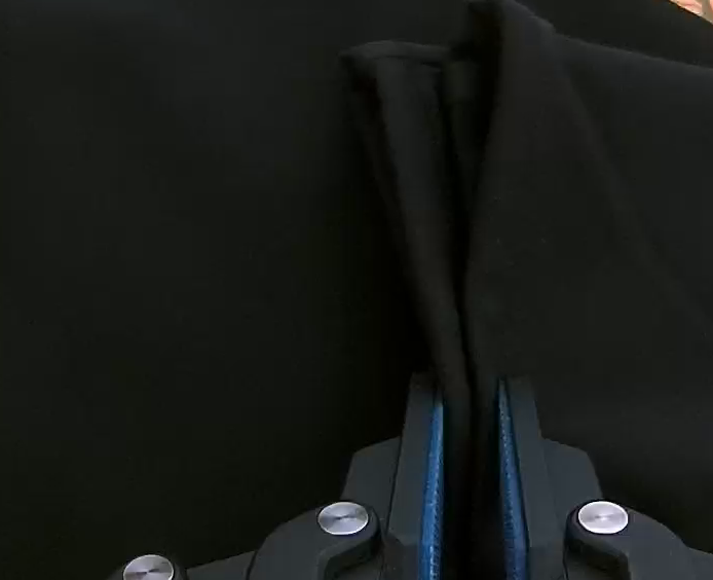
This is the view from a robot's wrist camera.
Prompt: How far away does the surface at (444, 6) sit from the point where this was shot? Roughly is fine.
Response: 16 cm.

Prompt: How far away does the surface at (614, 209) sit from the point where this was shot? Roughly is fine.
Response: 14 cm.

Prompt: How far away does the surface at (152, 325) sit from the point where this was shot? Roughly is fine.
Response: 13 cm.

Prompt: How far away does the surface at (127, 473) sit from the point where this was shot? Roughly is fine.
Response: 12 cm.

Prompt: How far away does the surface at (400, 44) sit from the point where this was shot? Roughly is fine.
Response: 15 cm.

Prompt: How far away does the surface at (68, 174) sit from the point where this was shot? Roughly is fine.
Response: 13 cm.

